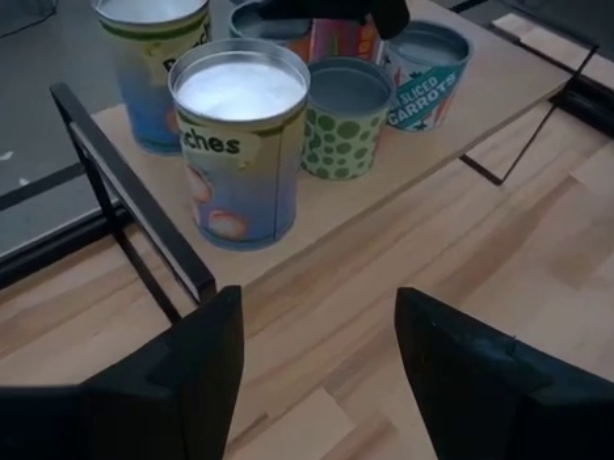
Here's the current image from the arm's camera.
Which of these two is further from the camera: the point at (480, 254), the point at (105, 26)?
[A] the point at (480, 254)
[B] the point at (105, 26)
A
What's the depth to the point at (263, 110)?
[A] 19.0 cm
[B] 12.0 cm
A
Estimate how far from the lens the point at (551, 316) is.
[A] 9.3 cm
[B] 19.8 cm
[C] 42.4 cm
C
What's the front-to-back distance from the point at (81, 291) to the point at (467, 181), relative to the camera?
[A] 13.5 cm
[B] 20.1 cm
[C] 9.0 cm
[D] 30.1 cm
A
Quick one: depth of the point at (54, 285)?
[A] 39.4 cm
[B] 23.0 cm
A
